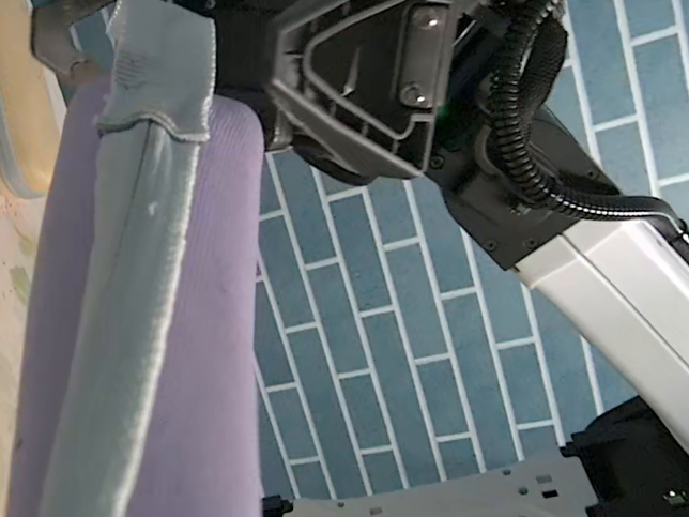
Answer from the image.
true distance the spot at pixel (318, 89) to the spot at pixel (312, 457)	73.0 cm
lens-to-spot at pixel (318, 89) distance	20.3 cm
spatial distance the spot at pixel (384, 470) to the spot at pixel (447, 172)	60.4 cm
